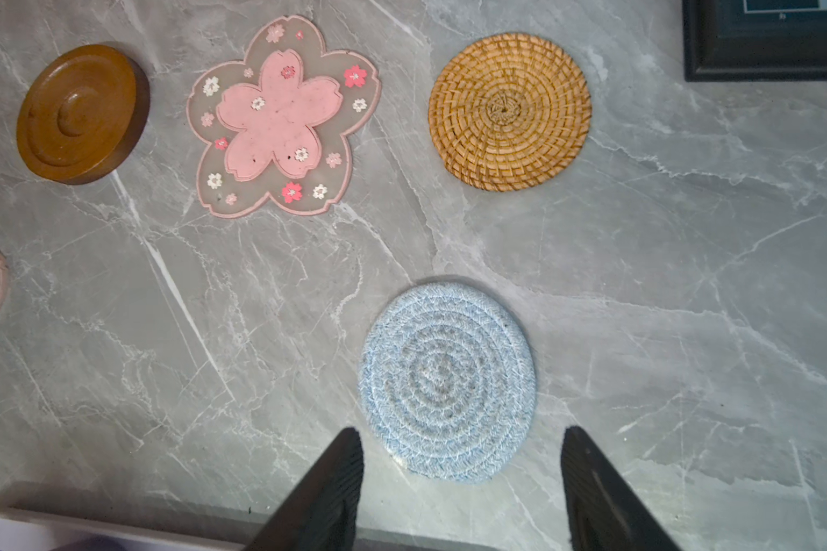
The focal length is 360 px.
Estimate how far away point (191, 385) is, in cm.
24.2
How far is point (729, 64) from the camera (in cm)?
21.9
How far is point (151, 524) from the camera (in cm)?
22.9
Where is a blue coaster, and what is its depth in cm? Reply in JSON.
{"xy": [445, 379], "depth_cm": 21.4}
